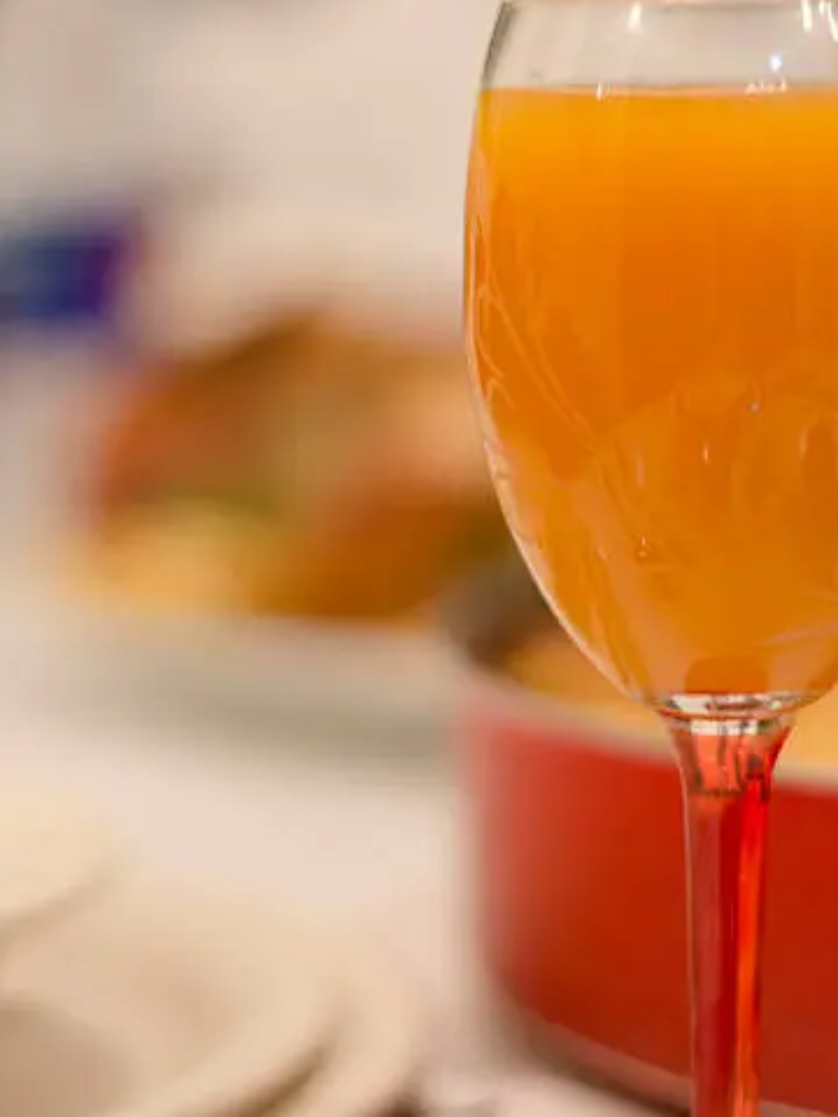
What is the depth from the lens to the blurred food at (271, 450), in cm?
115.1
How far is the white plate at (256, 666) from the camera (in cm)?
94.4
